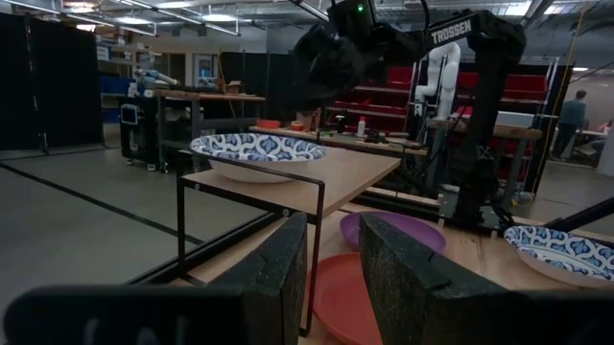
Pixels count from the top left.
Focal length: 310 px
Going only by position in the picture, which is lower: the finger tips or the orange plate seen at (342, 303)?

In the picture, the orange plate seen at (342, 303) appears lower than the finger tips.

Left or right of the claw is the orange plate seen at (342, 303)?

Right, that's it.

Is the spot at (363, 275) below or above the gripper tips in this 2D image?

In the 2D image, the spot at (363, 275) is below the gripper tips.

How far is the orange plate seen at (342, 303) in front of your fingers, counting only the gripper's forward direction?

8.4 in along the approach axis.

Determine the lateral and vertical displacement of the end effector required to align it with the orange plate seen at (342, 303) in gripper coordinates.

It's 1.2 in right and 9.0 in down.

